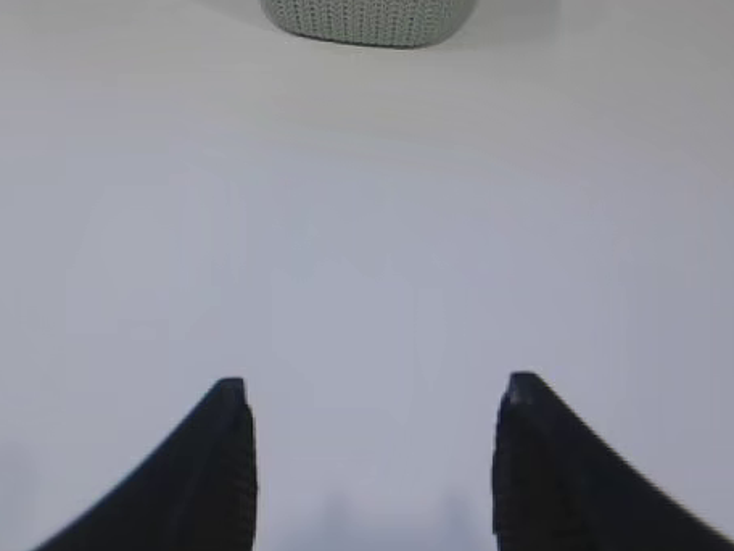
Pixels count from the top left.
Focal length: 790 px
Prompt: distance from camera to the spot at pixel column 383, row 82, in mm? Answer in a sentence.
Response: Seen from the camera, the spot at pixel column 383, row 82 lies at a depth of 482 mm.

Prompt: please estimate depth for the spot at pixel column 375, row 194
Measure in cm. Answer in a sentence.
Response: The distance from the camera to the spot at pixel column 375, row 194 is 42.9 cm.

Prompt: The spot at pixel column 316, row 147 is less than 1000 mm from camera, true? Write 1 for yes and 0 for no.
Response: 1

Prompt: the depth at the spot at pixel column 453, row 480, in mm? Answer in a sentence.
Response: Looking through the camera, the spot at pixel column 453, row 480 is about 337 mm away.

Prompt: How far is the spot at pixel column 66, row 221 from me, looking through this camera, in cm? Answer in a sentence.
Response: The z-distance from the camera to the spot at pixel column 66, row 221 is 40.8 cm.

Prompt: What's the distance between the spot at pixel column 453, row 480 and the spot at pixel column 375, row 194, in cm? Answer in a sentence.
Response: The vector from the spot at pixel column 453, row 480 to the spot at pixel column 375, row 194 has a length of 16.2 cm.

